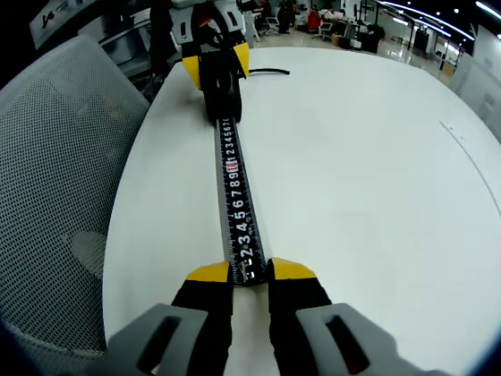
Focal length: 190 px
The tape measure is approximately 2.3 cm in width.
